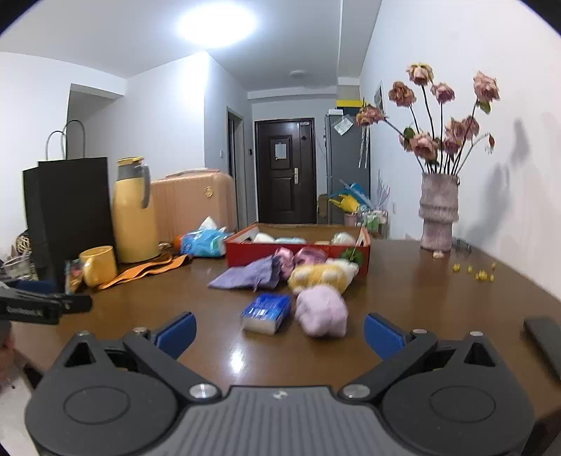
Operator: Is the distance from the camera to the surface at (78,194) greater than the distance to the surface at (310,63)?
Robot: No
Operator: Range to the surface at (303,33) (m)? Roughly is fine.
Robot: 2.22 meters
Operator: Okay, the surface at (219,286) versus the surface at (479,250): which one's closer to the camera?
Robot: The surface at (219,286)
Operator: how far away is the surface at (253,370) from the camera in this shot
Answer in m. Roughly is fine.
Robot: 0.28 meters
